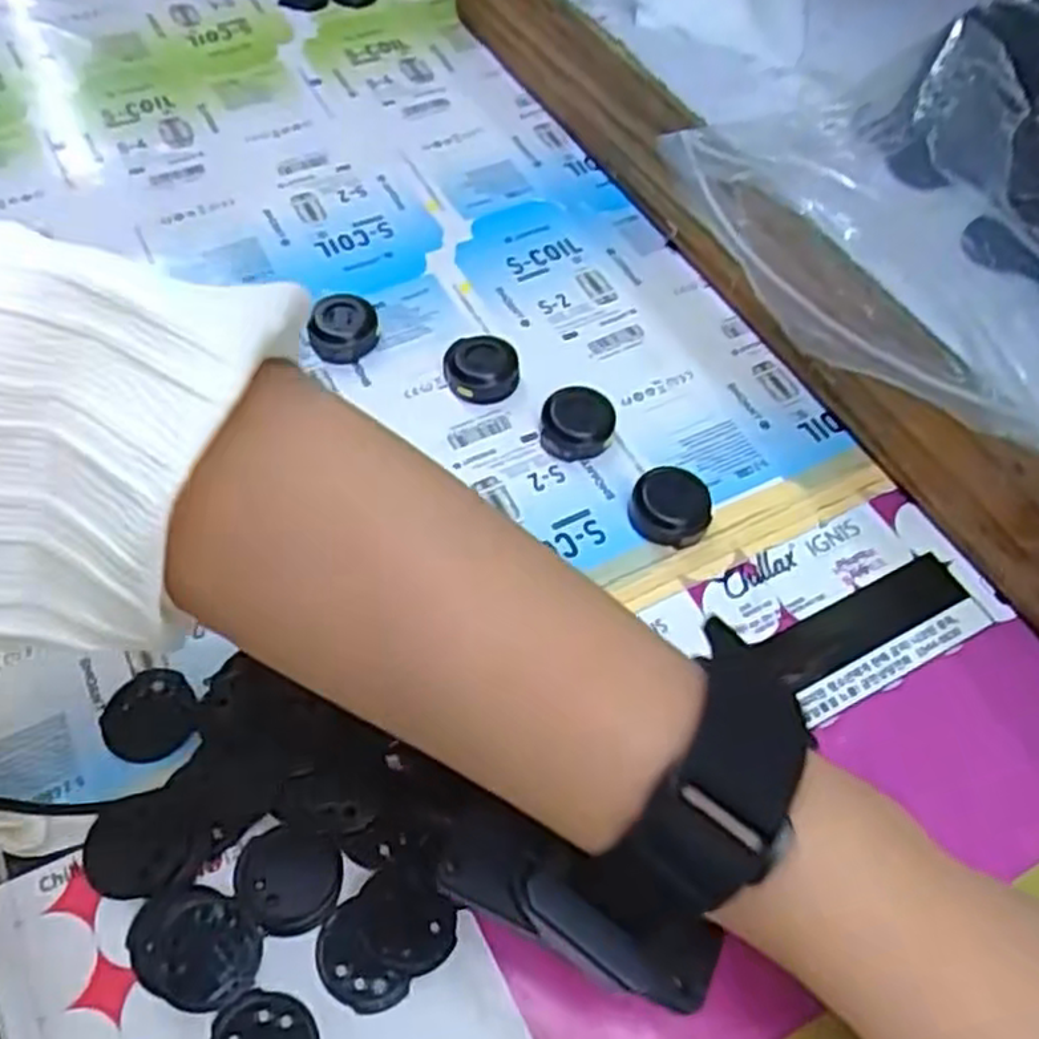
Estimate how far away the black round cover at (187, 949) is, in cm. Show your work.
Edge pixels: (127, 947), (263, 947)
Physical span ~ 3.9 cm
Span in the image = 263 - 127 = 136 px
Focal length ~ 910 px
Distance = focal length * physical span / span in the image = 910 * 3.9 / 136 = 26.1 cm
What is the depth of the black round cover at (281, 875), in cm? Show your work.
Edge pixels: (287, 827), (287, 937)
Physical span ~ 3.3 cm
Span in the image = 937 - 827 = 110 px
Distance = focal length * physical span / span in the image = 910 * 3.3 / 110 = 27.3 cm
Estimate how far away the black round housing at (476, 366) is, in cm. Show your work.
Edge pixels: (443, 370), (519, 370)
Physical span ~ 3.2 cm
Span in the image = 519 - 443 = 76 px
Distance = focal length * physical span / span in the image = 910 * 3.2 / 76 = 38.3 cm
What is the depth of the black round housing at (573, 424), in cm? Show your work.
Edge pixels: (540, 424), (615, 424)
Physical span ~ 3.0 cm
Span in the image = 615 - 540 = 75 px
Distance = focal length * physical span / span in the image = 910 * 3.0 / 75 = 36.4 cm
